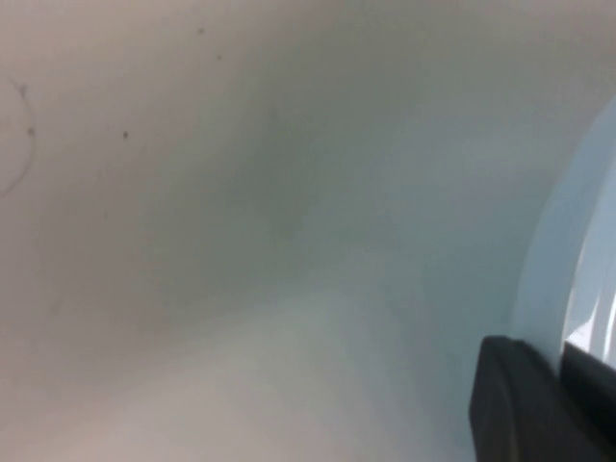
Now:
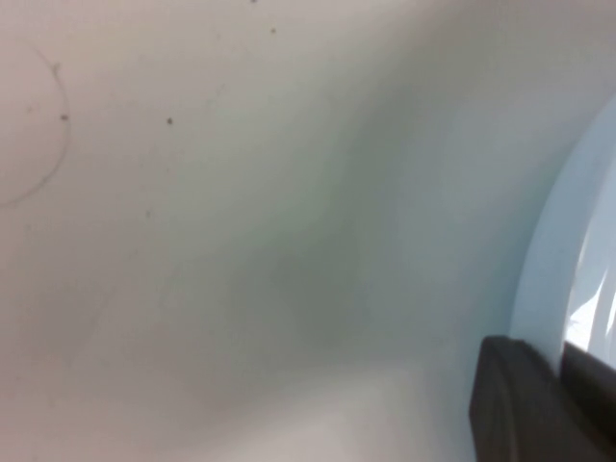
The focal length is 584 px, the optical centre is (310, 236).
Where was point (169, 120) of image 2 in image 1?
[125, 134]
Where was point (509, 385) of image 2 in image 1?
on the gripper
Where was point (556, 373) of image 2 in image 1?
on the gripper
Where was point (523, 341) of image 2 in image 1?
on the gripper
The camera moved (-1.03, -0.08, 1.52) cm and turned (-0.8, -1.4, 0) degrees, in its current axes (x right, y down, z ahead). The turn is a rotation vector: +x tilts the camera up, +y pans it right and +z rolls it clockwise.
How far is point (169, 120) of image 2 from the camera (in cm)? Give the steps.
Match in image 1: (125, 134)
Lens distortion: small
With the camera's turn undone = (125, 134) rotated by (0.8, 1.4, 0) degrees = (140, 126)
Disparity in x = 140 - 169 = -29 px
Pixels from centre = 140 - 310 = -170 px
Depth = (focal length * move right - pixels from centre * move ahead) / disparity = (584 * (-1.03) - (-170) * 1.52) / (-29) = (-601.52 - (-258.4)) / (-29) = -343.12 / (-29) = 11.8 cm
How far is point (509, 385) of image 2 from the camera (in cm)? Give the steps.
Match in image 1: it moves with the camera, so can't triangulate
Estimated depth ~ 9.5 cm
